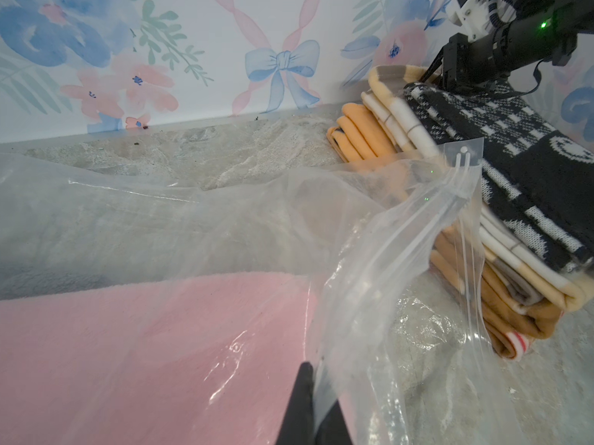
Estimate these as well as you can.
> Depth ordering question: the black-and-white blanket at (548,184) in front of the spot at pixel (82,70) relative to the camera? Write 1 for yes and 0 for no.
1
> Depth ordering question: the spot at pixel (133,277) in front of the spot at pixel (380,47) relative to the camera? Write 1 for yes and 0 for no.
1
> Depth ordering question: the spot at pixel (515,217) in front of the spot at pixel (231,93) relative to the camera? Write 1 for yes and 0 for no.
1
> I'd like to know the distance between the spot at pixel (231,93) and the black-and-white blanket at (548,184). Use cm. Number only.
49.9
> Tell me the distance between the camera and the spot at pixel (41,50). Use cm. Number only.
35.3
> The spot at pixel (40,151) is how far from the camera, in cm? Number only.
39.3
